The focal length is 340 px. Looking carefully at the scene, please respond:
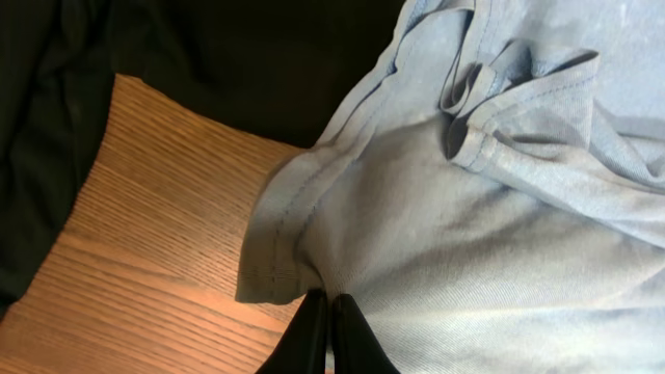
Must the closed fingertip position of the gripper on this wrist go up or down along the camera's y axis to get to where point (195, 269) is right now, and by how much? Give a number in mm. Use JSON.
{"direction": "down", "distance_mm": 22}

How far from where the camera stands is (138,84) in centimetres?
19.3

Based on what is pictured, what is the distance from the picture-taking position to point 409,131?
7.01 inches

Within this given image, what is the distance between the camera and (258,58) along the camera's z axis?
0.604ft

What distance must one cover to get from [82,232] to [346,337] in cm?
22.4

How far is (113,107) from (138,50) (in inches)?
1.60

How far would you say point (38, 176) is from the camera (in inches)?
7.66

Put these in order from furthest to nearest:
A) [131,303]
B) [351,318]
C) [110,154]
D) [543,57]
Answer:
[131,303], [110,154], [543,57], [351,318]

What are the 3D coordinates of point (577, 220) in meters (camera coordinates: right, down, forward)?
(0.133, 0.018, 0.182)

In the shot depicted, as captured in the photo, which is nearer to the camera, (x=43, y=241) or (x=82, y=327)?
(x=43, y=241)

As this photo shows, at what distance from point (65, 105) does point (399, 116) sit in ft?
0.603

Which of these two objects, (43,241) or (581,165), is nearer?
(581,165)

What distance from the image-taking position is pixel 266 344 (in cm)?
24.7

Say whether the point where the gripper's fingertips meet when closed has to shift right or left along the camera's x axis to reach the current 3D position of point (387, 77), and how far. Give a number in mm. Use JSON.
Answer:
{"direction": "right", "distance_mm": 28}

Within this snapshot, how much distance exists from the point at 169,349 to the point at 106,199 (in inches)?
4.66

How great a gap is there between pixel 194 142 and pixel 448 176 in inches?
5.81

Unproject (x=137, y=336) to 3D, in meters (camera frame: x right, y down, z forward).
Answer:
(-0.141, 0.107, 0.241)

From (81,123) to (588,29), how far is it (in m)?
0.277

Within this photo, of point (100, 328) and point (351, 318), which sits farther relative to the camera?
point (100, 328)

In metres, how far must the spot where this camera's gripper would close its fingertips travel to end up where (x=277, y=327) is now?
0.167

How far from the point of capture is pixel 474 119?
0.177 metres

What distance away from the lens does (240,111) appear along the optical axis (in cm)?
19.3

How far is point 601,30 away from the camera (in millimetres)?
169

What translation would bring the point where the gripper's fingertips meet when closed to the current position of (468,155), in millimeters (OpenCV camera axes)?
(69, -50, 76)

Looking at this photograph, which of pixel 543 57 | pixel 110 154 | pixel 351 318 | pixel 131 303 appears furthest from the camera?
pixel 131 303

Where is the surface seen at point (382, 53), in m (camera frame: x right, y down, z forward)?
(0.025, -0.067, 0.168)

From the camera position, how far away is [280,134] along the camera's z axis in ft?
0.654
